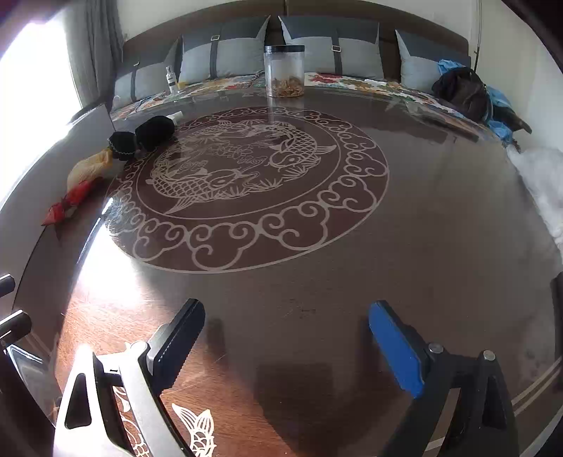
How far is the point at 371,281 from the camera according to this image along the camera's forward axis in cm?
13.3

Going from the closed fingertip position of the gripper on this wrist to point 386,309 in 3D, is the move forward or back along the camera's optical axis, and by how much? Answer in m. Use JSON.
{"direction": "back", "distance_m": 0.028}

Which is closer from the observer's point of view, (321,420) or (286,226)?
(321,420)

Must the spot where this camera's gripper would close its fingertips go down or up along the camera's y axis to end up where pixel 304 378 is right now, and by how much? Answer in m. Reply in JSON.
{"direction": "down", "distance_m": 0.038}

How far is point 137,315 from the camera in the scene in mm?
121

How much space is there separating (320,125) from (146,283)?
0.944 ft

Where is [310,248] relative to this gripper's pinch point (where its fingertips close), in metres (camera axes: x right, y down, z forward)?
(0.017, -0.032, 0.022)

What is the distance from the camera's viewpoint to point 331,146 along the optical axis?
23.7 cm

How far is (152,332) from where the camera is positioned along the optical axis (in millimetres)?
115

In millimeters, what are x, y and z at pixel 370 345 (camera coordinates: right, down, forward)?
(49, 60, 109)

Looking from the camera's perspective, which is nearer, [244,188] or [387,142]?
[244,188]

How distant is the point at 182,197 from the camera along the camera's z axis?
192 millimetres

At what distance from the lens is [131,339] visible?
110 mm

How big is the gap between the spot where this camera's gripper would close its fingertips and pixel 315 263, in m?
0.032

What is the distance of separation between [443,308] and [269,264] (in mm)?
127

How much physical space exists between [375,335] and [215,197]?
6.66 inches

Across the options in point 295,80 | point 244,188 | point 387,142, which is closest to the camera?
point 244,188

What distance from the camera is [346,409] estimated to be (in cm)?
8.7

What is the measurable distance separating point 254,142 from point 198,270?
180 millimetres

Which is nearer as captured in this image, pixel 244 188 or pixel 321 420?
pixel 321 420

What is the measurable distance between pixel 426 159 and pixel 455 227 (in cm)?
12.2

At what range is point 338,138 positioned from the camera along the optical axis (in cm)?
25.0

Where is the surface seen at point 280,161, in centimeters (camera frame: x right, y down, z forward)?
(-0.5, -8.4, 21.8)

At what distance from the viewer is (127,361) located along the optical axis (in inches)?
2.15

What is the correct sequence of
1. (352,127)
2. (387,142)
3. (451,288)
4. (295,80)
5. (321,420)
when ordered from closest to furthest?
(321,420), (451,288), (387,142), (352,127), (295,80)

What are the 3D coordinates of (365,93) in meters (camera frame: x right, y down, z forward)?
(0.199, -0.369, 0.420)

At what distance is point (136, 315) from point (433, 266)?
0.222 metres
